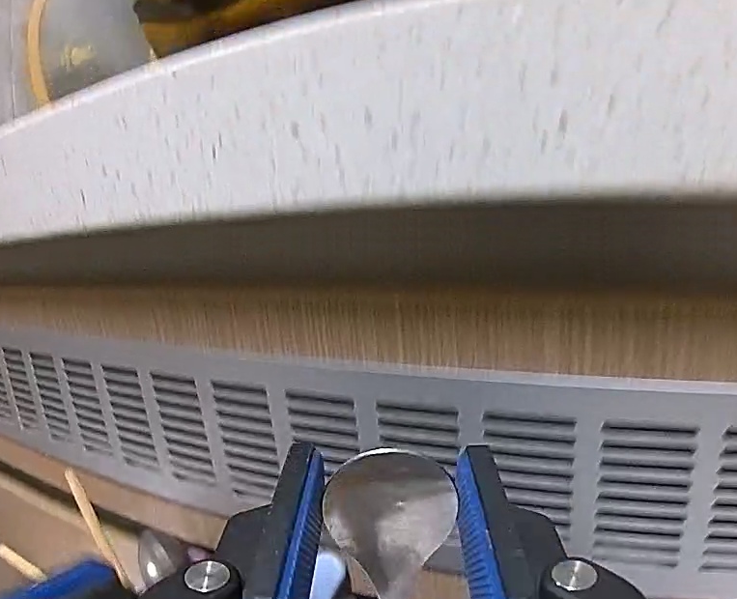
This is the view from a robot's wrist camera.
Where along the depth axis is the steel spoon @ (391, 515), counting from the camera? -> 0.122m
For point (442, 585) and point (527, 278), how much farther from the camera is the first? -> 0.039m
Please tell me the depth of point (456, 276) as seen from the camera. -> 0.177m
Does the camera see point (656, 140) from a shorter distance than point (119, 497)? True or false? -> True
